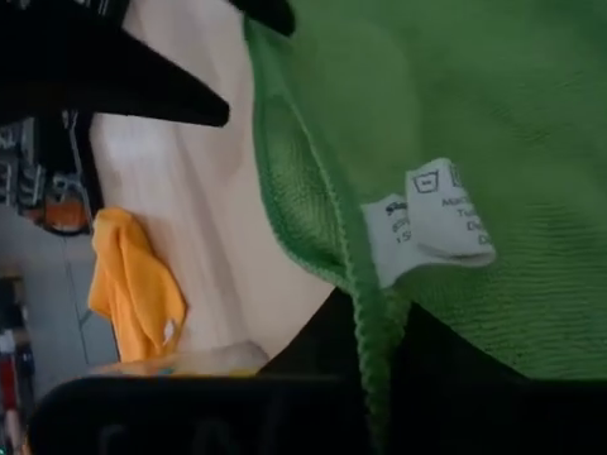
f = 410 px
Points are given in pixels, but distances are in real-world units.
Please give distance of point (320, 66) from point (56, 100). I get 11.2 centimetres.
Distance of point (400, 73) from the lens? Point (400, 73) sits about 18.2 centimetres away.
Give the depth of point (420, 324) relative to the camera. Roughly 7.6 centimetres.
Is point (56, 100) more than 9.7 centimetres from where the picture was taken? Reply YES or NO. YES
